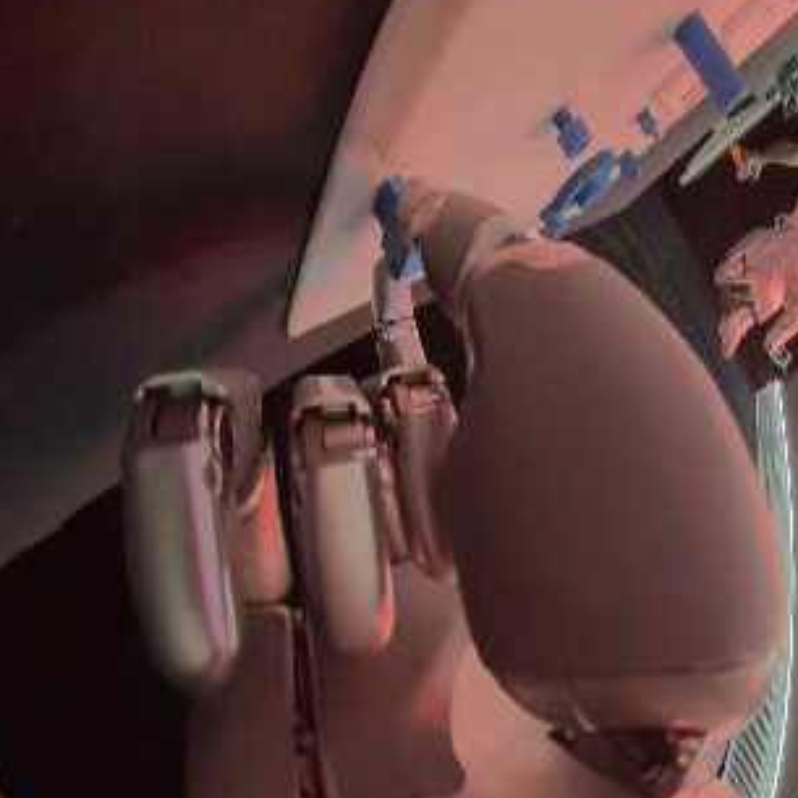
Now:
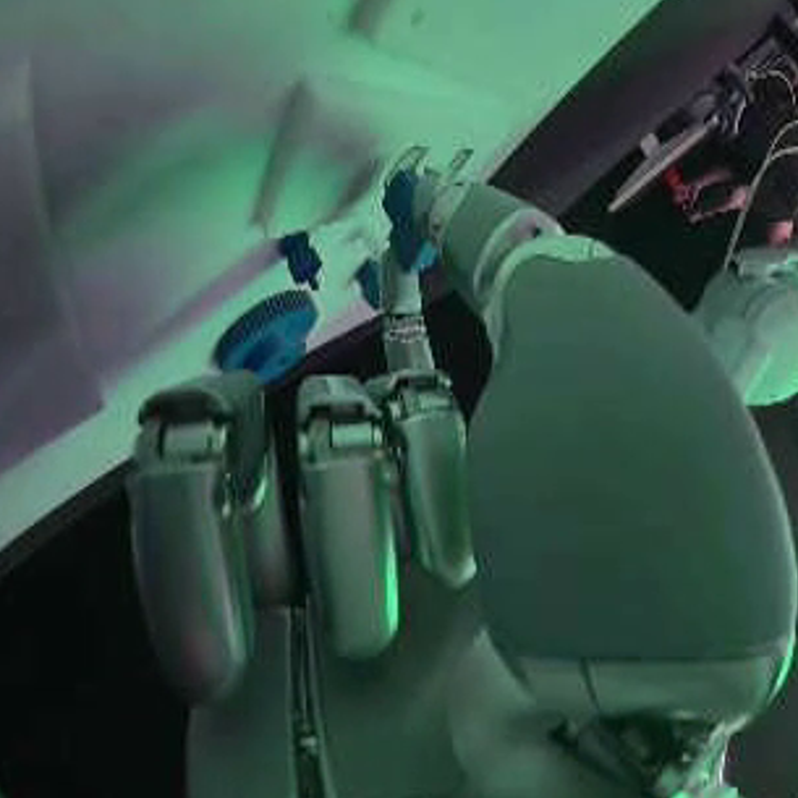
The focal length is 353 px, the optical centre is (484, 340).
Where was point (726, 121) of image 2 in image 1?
[787, 96]
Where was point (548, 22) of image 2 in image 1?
[753, 34]
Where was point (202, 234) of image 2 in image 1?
[650, 85]
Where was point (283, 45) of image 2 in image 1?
[716, 25]
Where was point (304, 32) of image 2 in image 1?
[720, 23]
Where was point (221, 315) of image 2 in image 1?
[599, 144]
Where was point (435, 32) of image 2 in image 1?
[736, 35]
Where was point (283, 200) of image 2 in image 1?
[676, 84]
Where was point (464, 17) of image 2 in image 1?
[743, 31]
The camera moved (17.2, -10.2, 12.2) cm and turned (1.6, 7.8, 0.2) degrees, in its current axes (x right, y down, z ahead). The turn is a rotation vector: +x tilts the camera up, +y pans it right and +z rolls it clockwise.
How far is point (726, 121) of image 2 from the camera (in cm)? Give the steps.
Same point in image 1: (787, 96)
Lens distortion: too large to triangulate
Estimated depth ≈ 102.0 cm
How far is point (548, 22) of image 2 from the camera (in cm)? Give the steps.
Same point in image 1: (753, 34)
Lens distortion: too large to triangulate
Estimated depth ≈ 11.5 cm
